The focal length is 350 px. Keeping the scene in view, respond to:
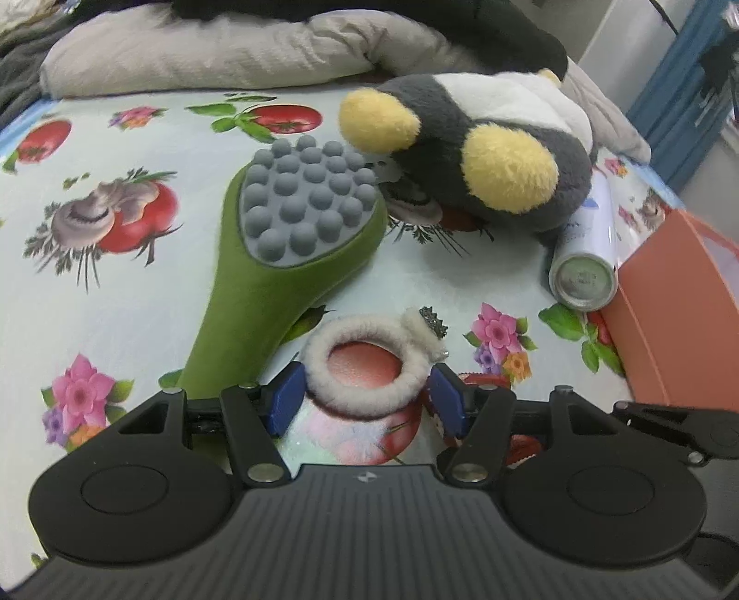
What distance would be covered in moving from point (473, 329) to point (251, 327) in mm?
138

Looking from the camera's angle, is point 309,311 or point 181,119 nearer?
point 309,311

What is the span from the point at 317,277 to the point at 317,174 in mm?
59

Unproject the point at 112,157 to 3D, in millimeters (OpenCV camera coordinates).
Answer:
(-208, -108, 208)

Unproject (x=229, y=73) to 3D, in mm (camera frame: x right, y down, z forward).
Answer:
(-146, -228, 291)

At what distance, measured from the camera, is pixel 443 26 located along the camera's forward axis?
1.059 feet

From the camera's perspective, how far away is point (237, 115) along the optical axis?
273mm

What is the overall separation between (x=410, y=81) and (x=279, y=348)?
0.681 feet

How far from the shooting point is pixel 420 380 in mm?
169

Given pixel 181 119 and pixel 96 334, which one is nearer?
pixel 96 334

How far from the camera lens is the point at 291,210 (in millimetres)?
168

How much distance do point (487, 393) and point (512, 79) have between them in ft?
1.086

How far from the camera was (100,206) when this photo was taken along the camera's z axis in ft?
0.607

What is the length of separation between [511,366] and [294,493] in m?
0.188

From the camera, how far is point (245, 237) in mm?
165

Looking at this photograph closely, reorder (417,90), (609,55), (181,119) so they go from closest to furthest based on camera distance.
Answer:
(417,90), (181,119), (609,55)

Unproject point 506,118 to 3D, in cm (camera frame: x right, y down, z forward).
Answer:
(9.3, -11.5, 19.9)

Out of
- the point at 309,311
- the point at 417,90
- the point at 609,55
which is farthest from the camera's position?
the point at 609,55

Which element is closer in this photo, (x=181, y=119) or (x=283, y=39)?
(x=181, y=119)

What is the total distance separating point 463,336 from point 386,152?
13.3 cm

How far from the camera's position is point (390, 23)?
307mm

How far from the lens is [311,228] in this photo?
168 millimetres

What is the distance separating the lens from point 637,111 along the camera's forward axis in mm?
1547
